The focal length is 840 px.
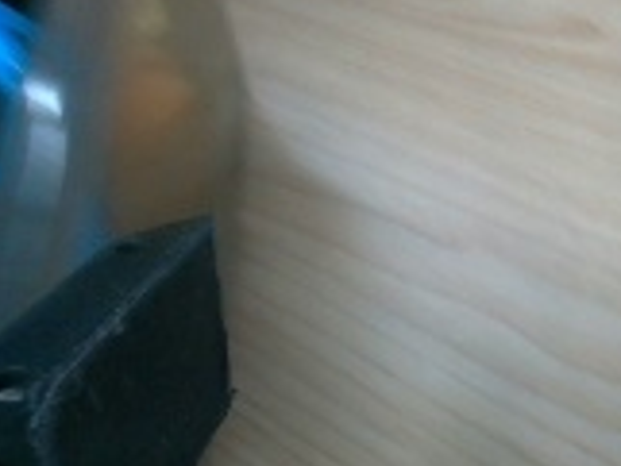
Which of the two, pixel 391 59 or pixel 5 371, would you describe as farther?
pixel 391 59

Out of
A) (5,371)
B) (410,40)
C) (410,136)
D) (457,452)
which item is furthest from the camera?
(410,40)

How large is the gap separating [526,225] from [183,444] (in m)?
0.171

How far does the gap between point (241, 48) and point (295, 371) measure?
0.396ft

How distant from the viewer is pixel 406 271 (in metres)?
0.241

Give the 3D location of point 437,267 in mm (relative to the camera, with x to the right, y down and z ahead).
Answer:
(37, 10, 239)

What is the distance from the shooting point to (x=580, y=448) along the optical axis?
0.205m

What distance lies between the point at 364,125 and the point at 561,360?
0.326ft

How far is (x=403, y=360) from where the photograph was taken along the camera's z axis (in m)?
0.228

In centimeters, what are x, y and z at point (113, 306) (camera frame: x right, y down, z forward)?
(-1.7, 0.7, 8.0)

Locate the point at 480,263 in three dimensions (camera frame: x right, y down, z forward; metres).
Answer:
(0.049, 0.009, 0.237)

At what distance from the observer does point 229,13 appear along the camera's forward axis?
306mm

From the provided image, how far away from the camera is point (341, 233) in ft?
0.825

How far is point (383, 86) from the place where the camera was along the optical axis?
276 millimetres

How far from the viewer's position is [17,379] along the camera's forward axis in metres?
0.070

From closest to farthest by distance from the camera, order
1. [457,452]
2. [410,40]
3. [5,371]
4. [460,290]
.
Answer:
[5,371] → [457,452] → [460,290] → [410,40]

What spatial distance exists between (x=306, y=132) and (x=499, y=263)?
7.7 centimetres

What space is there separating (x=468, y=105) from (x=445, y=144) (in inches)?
0.66

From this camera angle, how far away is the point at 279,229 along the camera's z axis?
0.256 metres

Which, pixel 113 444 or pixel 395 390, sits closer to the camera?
pixel 113 444

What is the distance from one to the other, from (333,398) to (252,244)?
5.5 cm

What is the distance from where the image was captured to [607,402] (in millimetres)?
210
